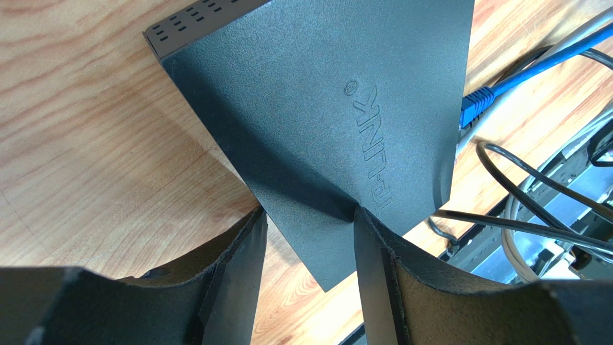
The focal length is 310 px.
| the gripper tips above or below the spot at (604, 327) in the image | above |
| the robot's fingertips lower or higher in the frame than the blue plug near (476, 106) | lower |
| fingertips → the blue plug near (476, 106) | 4.7 in |
